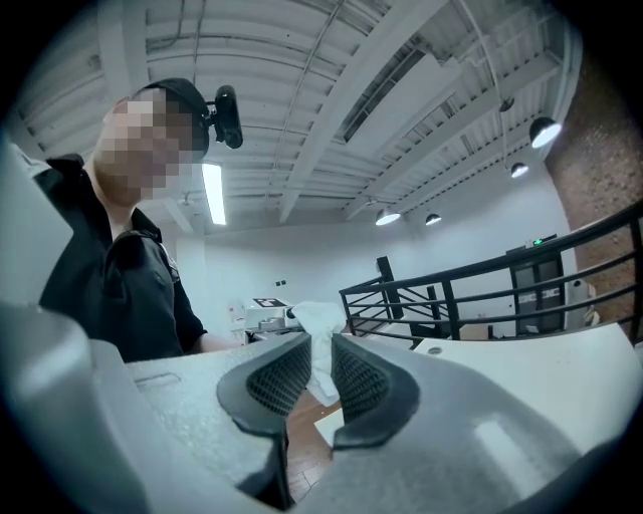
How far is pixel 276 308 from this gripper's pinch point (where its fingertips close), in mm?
156

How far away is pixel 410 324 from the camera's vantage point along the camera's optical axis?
8.984ft

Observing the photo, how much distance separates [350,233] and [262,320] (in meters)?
4.294

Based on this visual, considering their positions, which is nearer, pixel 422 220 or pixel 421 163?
pixel 421 163

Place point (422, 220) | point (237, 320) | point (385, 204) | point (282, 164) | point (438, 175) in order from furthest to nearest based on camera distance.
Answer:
point (422, 220) → point (385, 204) → point (438, 175) → point (237, 320) → point (282, 164)

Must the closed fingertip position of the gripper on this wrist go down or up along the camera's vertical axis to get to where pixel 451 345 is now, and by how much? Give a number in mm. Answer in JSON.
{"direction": "down", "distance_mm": 308}

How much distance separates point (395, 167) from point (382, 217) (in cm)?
109.0

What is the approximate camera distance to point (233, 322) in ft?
8.021

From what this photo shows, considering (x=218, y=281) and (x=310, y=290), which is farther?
(x=310, y=290)

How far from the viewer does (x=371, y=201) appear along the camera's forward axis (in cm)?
298.3

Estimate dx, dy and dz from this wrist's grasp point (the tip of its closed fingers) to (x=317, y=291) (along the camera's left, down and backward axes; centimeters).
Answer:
(7.5, 69.1, -340.4)

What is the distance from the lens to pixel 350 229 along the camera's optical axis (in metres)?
4.374

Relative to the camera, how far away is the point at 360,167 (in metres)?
2.634

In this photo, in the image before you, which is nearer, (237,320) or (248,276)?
(237,320)

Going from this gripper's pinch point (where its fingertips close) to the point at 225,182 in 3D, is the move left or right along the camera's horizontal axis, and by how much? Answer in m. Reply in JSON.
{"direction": "left", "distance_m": 1.498}

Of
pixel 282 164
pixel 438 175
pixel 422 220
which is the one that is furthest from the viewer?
pixel 422 220

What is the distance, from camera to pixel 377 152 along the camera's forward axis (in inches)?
72.31

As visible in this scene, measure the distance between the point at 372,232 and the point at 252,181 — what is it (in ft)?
12.479

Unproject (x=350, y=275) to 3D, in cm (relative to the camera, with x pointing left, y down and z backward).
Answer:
(-76.0, 42.0, -399.2)

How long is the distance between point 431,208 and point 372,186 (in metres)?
3.662

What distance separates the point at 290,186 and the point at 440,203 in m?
5.622

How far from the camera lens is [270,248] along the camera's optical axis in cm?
323.7

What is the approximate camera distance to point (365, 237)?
4582mm

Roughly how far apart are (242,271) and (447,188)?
6.896 meters

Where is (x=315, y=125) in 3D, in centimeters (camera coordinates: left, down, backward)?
(6.6, -161.8, -149.2)

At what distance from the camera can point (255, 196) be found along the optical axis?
8.634ft

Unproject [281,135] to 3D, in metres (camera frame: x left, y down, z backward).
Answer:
(0.497, -1.568, -1.568)
